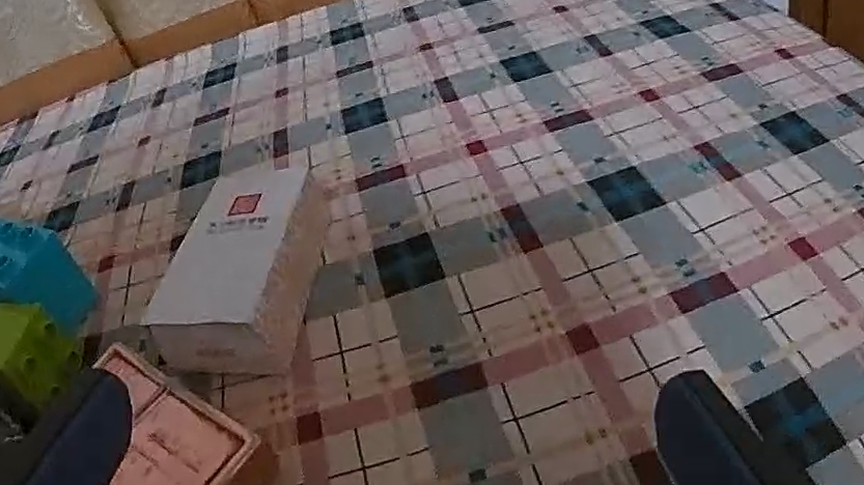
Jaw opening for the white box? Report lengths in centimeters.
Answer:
4.7 centimetres
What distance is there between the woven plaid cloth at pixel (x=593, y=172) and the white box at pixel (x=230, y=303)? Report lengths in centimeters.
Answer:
14.0 centimetres
